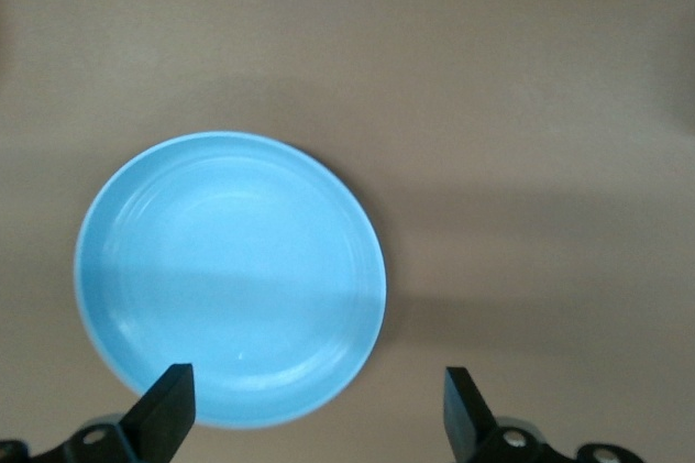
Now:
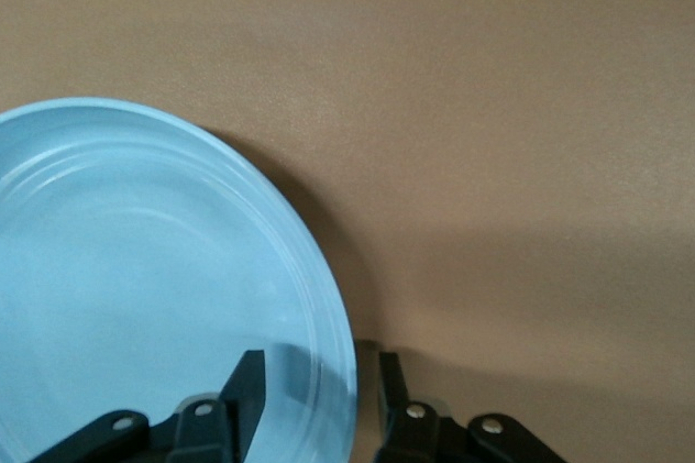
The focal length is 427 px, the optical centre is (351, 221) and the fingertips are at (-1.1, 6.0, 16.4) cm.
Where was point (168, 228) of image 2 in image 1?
[260, 204]
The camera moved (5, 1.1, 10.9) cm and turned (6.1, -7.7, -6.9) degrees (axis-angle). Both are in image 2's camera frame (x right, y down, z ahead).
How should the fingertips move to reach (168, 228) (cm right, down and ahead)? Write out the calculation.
Match in image 1: (260, 204)
Lens distortion: small
Without the rotation = (260, 204) rotated by (-6.1, 7.7, 6.9) degrees = (318, 242)
Parallax in x = 318 - 168 = 150 px
Pixels from centre = 318 - 351 = -33 px
Depth = (focal length × move right - pixels from centre × move ahead) / parallax = (427 × 5 - (-33) × 10.9) / 150 = (2135 - (-359.7)) / 150 = 2494.7 / 150 = 16.6 cm
Right of the camera = (x - centre x) × depth / focal length = (168 - 351) × 16.6 / 427 = -7.1 cm
Down from the camera = (y - centre y) × depth / focal length = (228 - 221) × 16.6 / 427 = 0.3 cm
From the fingertips = (right, down, depth) - fingertips = (-7.1, 0.3, 16.6) - (-1.1, 6.0, 16.4) = (-6.0, -5.7, 0.2) cm
Between the fingers? no
